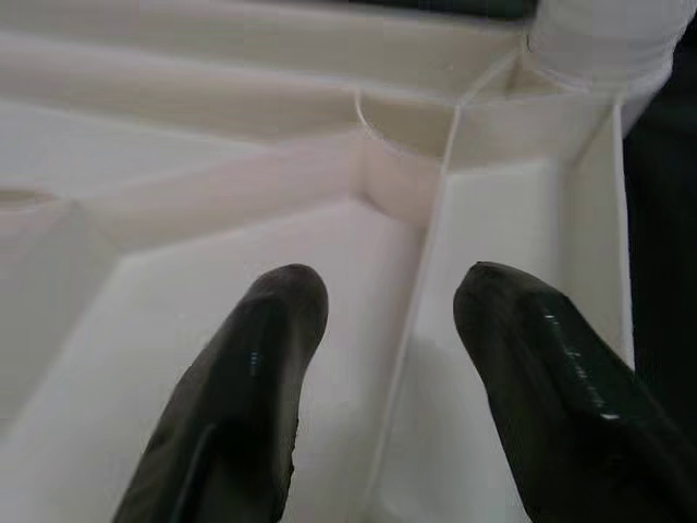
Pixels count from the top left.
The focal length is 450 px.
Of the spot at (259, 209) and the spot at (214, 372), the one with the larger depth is the spot at (259, 209).
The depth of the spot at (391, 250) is 174 millimeters.
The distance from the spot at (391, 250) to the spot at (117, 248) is 114 millimeters.
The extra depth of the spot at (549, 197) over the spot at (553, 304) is 107 millimeters.
